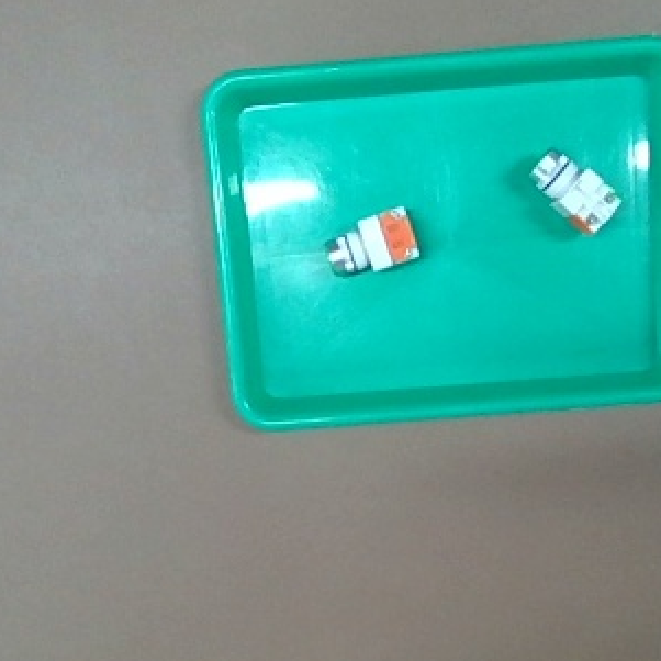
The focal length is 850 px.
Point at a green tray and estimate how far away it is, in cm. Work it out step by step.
Location: (519, 315)
Edge pixels: (443, 55), (470, 414)
Span in the image = sqrt((470 - 443)^2 + (414 - 55)^2) = 360 px
Actual span: about 24.8 cm
Depth = focal length * actual span / span in the image = 850 * 24.8 / 360 = 58.6 cm
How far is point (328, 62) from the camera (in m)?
0.598
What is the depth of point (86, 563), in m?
0.668
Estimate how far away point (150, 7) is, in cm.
59.2
